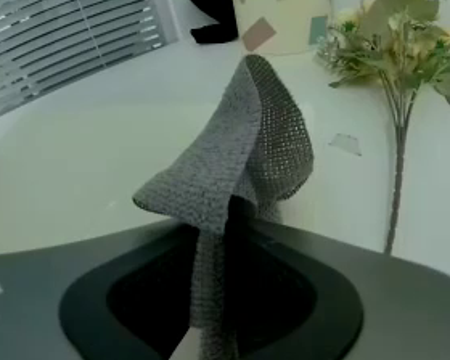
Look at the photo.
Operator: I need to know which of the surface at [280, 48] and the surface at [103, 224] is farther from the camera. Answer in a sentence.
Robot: Between the surface at [280, 48] and the surface at [103, 224], the object deeper in the scene is the surface at [280, 48].
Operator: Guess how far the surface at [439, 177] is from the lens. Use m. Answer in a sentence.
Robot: The estimated depth of the surface at [439, 177] from the camera is 0.170 m.
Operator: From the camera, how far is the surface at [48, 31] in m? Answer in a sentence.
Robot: Seen from the camera, the surface at [48, 31] lies at a depth of 0.371 m.
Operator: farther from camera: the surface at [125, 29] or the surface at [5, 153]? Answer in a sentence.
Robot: In this photo, of the surface at [125, 29] and the surface at [5, 153], the more distant one is the surface at [125, 29].
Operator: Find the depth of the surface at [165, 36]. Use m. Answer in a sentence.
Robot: The camera sees the surface at [165, 36] at a depth of 0.462 m.
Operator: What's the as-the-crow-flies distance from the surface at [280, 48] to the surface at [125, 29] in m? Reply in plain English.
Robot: Straight-line distance, the surface at [280, 48] to the surface at [125, 29]: 0.355 m.
